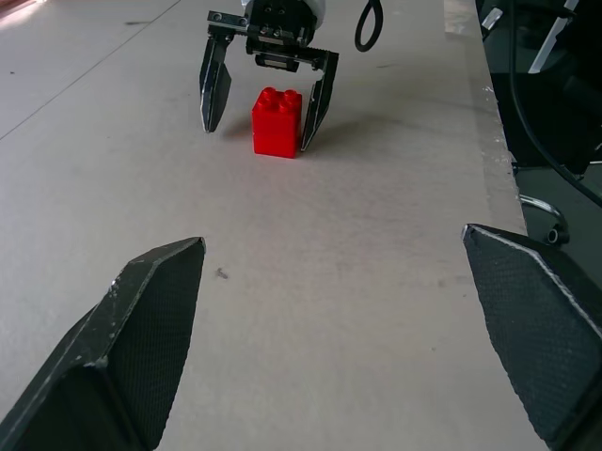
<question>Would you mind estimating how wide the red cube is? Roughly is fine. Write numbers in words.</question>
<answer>Thirty-three millimetres.</answer>
